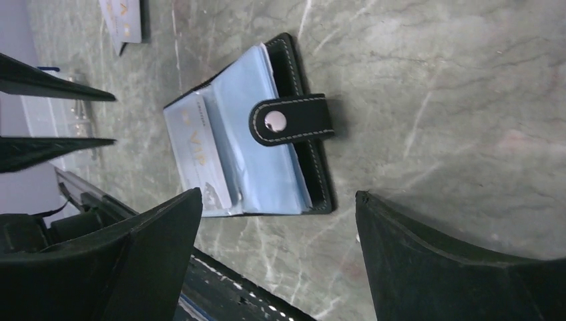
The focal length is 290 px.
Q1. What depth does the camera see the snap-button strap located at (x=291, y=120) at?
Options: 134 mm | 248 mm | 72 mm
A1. 134 mm

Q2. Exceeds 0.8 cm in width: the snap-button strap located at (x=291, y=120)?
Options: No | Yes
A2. Yes

